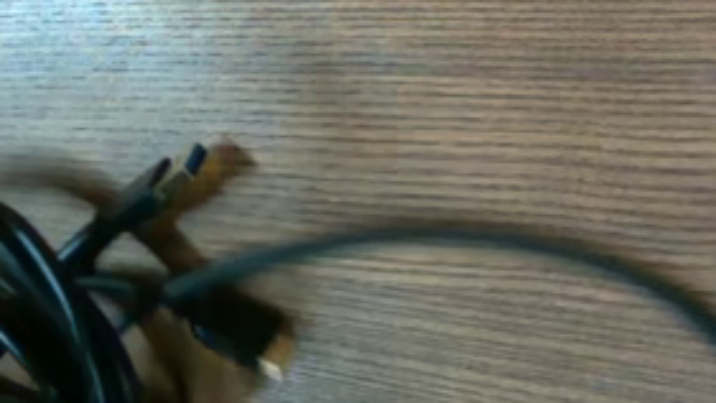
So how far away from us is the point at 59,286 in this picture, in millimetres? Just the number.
207
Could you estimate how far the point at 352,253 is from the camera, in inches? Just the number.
8.3
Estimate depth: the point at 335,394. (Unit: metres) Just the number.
0.222
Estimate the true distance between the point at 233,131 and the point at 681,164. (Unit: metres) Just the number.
0.104
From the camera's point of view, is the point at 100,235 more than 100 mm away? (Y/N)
Y.
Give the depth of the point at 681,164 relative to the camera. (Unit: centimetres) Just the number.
18.6
